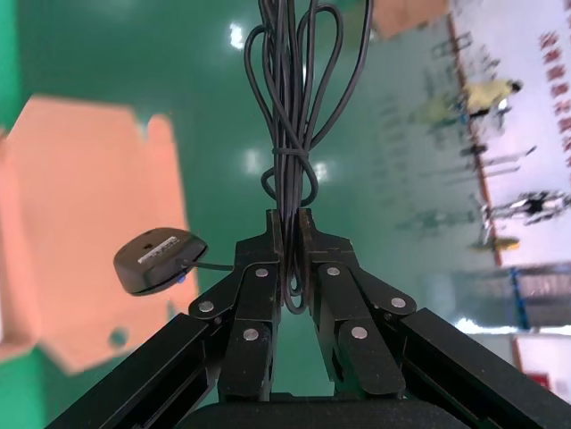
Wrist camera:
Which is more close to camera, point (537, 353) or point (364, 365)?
Point (364, 365).
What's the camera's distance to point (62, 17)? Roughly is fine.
21 inches.
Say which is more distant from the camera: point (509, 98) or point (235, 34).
Point (509, 98).
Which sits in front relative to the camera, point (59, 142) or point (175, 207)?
Point (59, 142).
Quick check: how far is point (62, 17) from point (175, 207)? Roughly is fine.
12 inches.
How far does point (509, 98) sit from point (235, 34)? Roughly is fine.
174 inches.
